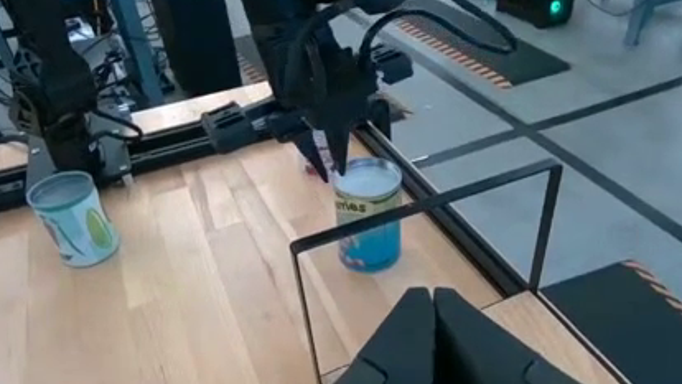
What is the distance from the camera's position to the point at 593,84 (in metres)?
2.73

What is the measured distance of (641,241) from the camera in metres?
1.76

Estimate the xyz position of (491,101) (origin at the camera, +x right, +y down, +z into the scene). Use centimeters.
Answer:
(76.2, -45.4, 266.4)

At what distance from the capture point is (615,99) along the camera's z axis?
101.57 inches

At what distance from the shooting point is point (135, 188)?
717 mm

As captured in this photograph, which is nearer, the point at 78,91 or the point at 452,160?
the point at 78,91

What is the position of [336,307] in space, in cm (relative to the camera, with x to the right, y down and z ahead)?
(-0.3, 11.3, 51.7)

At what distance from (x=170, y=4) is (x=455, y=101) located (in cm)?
140.8

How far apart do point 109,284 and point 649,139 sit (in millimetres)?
2362

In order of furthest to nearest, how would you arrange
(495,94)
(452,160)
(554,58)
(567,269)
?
(554,58), (495,94), (452,160), (567,269)

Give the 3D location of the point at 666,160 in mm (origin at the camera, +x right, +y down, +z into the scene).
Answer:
(1358, -132, 2135)

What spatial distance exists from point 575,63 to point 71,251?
9.695ft

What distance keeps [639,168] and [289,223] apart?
6.401 ft

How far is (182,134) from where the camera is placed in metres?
0.79

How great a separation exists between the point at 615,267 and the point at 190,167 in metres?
1.43

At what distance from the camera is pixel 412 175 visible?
0.66 m

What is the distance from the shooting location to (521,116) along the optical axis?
251.9 cm

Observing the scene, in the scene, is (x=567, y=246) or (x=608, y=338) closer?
(x=608, y=338)

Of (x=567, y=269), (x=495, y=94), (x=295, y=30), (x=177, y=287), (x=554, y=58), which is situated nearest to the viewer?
(x=295, y=30)

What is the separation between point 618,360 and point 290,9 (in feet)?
4.51

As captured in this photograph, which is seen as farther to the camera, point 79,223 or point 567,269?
point 567,269

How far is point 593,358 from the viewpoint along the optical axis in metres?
0.39

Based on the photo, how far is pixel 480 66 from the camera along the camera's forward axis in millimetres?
2996
